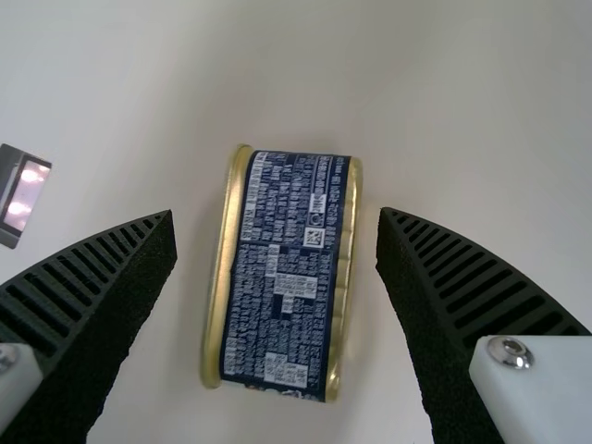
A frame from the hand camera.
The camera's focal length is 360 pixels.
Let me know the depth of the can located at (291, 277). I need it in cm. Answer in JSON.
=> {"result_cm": 13.9}
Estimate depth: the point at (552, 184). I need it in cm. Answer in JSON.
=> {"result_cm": 17.8}
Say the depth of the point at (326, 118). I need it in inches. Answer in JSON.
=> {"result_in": 8.1}
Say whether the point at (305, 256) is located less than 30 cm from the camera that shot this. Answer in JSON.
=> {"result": true}
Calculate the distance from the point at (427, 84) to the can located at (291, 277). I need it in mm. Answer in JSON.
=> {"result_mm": 134}
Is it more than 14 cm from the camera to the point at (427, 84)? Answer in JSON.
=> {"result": true}
